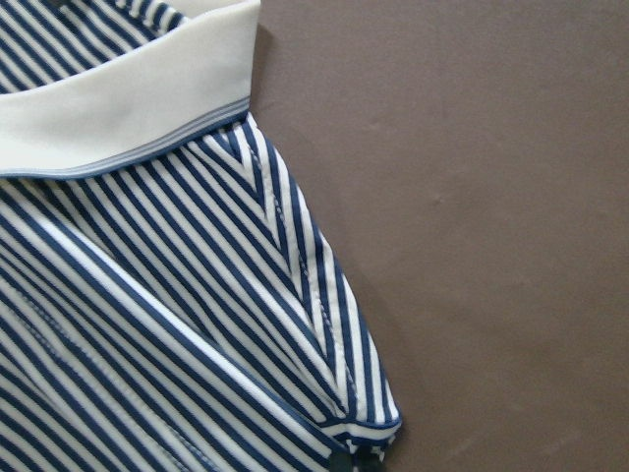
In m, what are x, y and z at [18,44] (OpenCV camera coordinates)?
(-0.118, -0.075, 0.179)

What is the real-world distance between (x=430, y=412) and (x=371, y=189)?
0.080 meters

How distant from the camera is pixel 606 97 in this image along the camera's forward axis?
0.161 m

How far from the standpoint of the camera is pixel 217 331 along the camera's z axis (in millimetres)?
162

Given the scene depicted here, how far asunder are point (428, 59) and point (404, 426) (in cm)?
13.1

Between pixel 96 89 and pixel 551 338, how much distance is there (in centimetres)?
18.3

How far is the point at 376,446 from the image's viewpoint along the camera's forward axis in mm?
153

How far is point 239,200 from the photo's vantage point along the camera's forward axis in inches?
6.47

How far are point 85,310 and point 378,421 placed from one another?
0.109 m

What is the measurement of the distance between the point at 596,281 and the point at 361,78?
0.109 meters

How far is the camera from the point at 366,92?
0.168m

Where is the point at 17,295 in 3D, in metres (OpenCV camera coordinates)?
(-0.108, 0.022, 0.165)

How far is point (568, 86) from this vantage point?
0.532ft

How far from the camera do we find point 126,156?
6.52 inches

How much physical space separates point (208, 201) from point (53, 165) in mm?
57

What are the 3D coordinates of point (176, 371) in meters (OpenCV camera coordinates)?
(-0.048, 0.047, 0.157)

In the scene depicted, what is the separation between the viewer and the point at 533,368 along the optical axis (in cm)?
15.3

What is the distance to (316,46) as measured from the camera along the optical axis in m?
0.171
